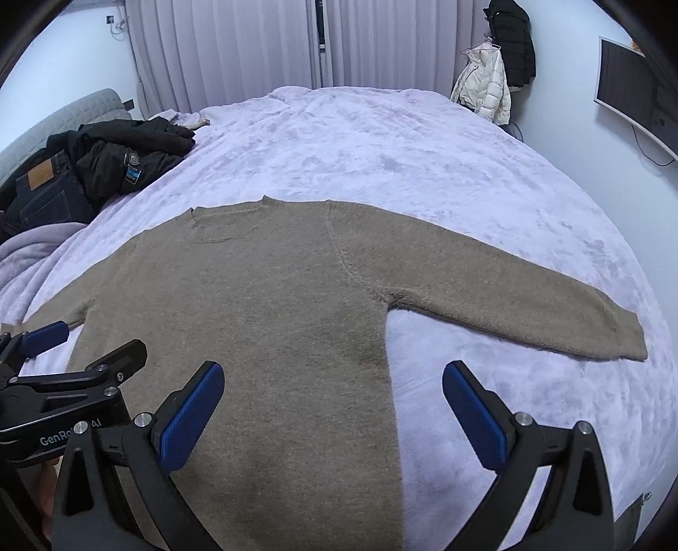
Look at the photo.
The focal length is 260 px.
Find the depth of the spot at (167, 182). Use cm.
51.5 cm.
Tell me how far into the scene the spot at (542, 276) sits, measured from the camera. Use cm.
24.6 cm.
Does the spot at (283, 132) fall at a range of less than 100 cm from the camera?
Yes.
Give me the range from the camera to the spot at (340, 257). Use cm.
29.6 cm.
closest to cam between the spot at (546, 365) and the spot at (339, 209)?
The spot at (546, 365).
